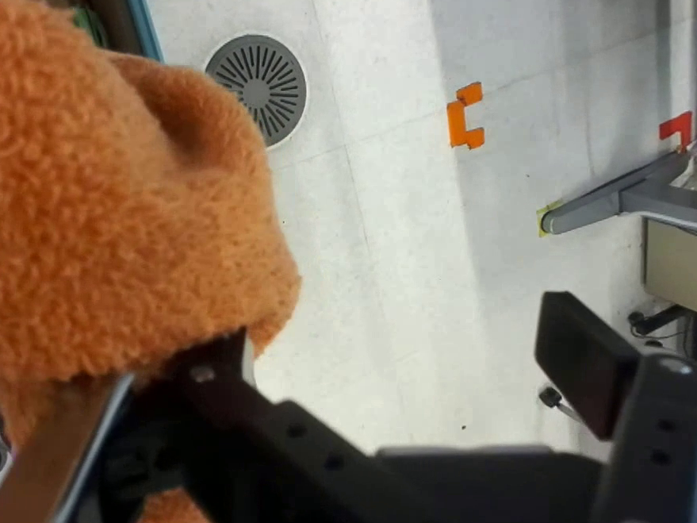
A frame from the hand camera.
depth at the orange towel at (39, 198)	0.099 metres
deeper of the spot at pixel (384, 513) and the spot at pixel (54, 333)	The spot at pixel (54, 333)
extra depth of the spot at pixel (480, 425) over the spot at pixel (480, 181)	0.318 metres
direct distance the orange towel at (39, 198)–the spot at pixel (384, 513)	0.077 metres
